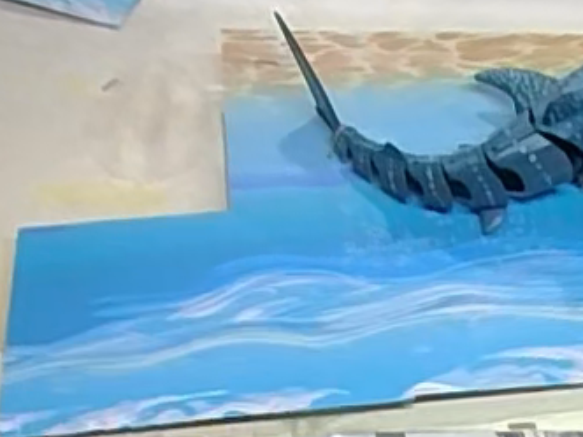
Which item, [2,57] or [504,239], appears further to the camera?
[2,57]

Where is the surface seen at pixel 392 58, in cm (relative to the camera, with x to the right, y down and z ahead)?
(6.9, -10.9, 66.0)

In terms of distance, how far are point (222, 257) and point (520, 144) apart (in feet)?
0.594

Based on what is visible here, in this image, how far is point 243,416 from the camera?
49.7 centimetres

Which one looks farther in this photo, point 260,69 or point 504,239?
point 260,69

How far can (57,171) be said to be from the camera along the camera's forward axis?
627 mm

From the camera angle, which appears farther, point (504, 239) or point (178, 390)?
point (504, 239)

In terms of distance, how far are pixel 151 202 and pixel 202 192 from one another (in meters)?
0.032

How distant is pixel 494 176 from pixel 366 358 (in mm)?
135

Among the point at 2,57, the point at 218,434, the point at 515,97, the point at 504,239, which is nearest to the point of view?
the point at 218,434

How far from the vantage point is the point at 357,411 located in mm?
500

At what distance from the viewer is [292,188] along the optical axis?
0.587 metres

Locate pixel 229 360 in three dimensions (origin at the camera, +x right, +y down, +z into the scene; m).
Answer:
(-0.032, 0.073, 0.511)

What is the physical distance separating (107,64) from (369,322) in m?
0.297

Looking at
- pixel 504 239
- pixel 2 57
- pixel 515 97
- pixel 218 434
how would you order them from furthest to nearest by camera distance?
pixel 2 57 > pixel 515 97 > pixel 504 239 > pixel 218 434

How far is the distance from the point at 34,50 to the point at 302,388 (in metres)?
0.357

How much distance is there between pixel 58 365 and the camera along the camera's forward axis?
515 millimetres

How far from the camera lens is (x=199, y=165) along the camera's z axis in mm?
625

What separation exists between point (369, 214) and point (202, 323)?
11.8 cm

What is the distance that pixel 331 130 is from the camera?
60.7 cm

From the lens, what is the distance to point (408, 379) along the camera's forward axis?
0.504 m

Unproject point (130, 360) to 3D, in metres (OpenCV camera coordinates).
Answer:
(-0.082, 0.073, 0.515)

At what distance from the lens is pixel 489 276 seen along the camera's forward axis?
0.545 meters
